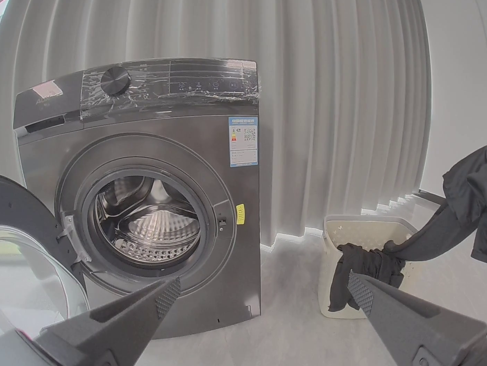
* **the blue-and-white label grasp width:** 0.064 m
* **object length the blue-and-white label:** 0.109 m
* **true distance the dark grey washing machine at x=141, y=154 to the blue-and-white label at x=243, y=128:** 0.223 m
